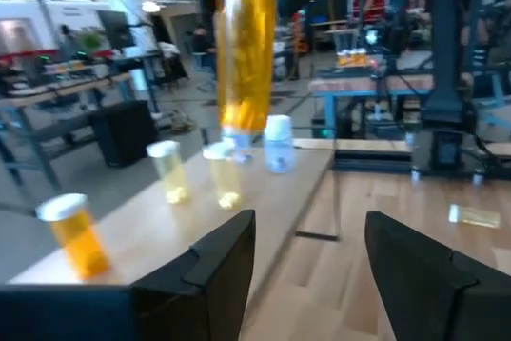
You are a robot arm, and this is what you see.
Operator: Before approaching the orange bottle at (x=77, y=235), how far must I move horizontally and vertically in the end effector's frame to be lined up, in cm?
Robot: left: 16.8, down: 6.7
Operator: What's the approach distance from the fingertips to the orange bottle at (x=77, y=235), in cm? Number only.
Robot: 10.1
